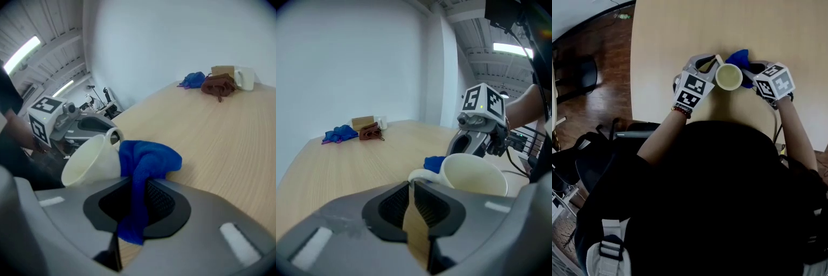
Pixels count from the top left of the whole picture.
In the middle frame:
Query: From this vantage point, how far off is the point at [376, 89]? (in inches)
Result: 24.1 in
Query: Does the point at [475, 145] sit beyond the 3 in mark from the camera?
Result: yes
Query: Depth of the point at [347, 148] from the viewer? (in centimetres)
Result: 28.6 cm
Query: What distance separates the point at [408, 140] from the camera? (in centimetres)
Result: 38.2 cm
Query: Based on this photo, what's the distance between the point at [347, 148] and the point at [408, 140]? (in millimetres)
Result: 284 mm
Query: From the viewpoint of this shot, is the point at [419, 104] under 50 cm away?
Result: no
